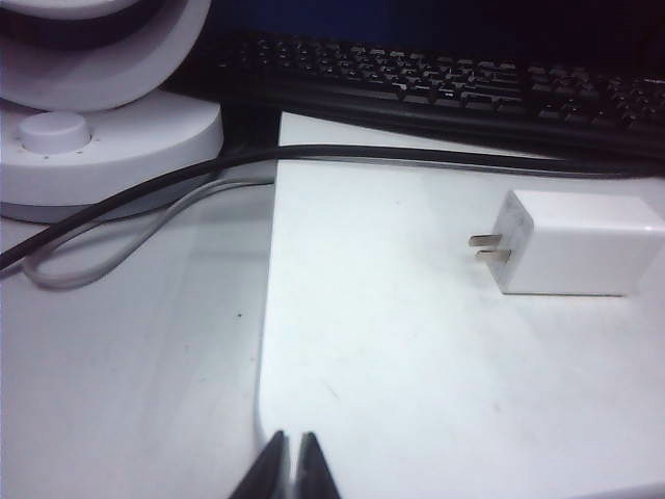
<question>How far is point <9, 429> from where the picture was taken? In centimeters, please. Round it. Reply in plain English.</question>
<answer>Close to 20 centimetres.</answer>
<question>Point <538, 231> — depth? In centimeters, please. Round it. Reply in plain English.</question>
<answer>It's 21 centimetres away.</answer>
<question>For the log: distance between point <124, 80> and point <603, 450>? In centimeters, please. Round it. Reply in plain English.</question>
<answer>Looks like 37 centimetres.</answer>
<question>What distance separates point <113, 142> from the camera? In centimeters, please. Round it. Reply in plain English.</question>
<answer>Roughly 31 centimetres.</answer>
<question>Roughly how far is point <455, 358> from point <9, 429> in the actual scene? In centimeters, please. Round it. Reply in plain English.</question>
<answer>Roughly 19 centimetres.</answer>
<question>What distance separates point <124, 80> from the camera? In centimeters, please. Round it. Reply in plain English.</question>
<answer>Its depth is about 35 centimetres.</answer>
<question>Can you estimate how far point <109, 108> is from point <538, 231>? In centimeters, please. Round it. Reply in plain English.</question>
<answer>31 centimetres or so.</answer>
